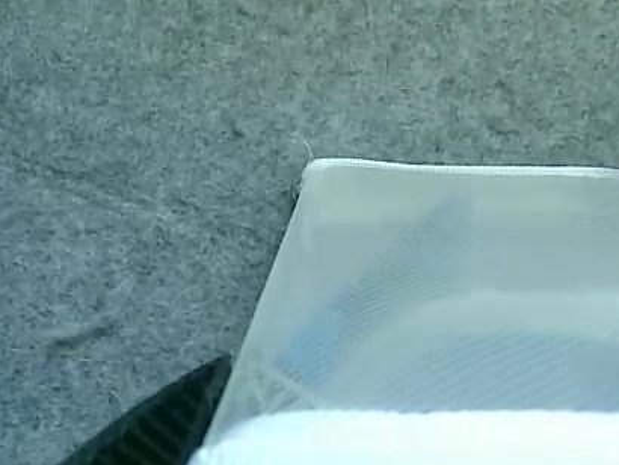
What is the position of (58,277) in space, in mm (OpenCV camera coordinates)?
(-102, 18, 269)

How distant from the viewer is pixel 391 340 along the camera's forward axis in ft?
0.88

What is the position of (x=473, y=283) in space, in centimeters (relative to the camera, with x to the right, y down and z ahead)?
(6.4, 2.0, 27.3)

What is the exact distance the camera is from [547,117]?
0.29 meters

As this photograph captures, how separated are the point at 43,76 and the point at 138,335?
0.377 feet

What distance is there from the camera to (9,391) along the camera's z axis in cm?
26.1

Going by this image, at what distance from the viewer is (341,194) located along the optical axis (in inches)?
10.95

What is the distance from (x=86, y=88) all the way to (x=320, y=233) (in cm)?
11.4

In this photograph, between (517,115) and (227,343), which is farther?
(517,115)

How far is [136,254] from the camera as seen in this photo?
10.75 inches

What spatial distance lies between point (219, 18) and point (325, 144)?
0.226ft

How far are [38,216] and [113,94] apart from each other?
5.9cm

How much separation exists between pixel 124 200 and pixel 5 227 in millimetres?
50

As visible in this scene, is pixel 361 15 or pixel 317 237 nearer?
pixel 317 237

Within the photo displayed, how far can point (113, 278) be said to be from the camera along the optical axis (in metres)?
0.27

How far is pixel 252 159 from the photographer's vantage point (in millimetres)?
282

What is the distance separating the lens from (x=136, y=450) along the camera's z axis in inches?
4.05

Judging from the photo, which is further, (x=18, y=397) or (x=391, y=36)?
(x=391, y=36)

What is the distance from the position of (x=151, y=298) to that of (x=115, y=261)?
2.1 centimetres

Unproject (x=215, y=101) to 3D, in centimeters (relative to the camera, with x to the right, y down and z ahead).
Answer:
(-3.9, -5.4, 28.5)

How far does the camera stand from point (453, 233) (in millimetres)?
275
